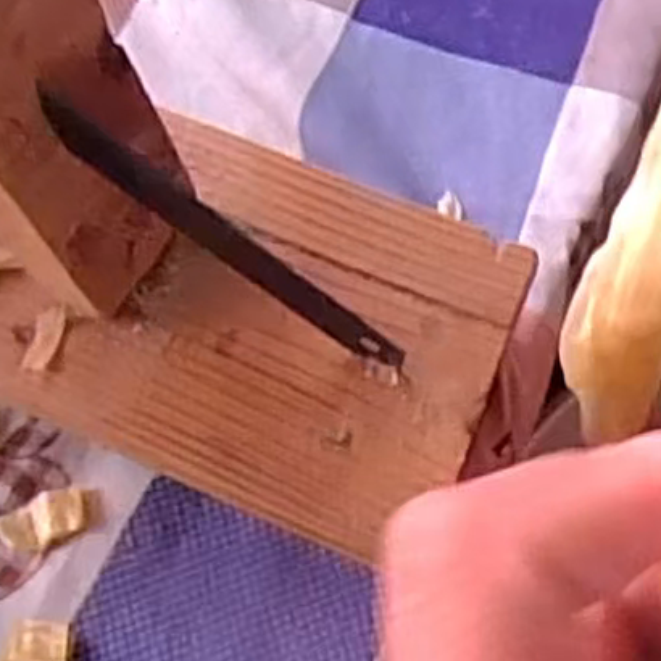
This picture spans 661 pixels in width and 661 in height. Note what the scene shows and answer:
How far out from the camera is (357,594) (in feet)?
0.922

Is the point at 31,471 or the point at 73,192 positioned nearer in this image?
the point at 73,192

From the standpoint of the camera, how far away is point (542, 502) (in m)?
0.116

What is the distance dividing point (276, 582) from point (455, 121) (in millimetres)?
148

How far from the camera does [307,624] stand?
28.1 centimetres

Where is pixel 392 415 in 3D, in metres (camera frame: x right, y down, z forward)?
(0.015, 0.020, 0.265)

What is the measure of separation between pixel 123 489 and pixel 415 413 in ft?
0.290

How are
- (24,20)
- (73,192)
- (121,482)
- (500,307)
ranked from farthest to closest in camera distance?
(121,482), (500,307), (73,192), (24,20)

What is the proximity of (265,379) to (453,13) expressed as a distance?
150 millimetres

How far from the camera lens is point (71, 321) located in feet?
0.938

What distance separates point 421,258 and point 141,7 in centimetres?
15.2

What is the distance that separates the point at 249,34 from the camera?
1.153 feet

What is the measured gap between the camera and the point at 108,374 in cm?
27.9

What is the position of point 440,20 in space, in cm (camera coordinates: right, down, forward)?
(3.5, -9.7, 35.9)

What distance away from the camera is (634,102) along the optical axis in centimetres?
33.5

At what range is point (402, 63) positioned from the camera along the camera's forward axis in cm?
35.6

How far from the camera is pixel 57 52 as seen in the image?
229 millimetres

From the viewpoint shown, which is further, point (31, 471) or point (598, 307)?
point (31, 471)

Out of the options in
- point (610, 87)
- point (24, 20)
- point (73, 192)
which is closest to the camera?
point (24, 20)

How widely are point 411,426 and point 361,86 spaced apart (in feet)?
0.430

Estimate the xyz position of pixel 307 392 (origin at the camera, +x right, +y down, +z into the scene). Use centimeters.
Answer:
(-0.6, 1.5, 27.1)

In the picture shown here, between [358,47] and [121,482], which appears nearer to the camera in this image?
[121,482]

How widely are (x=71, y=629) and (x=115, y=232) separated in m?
0.100
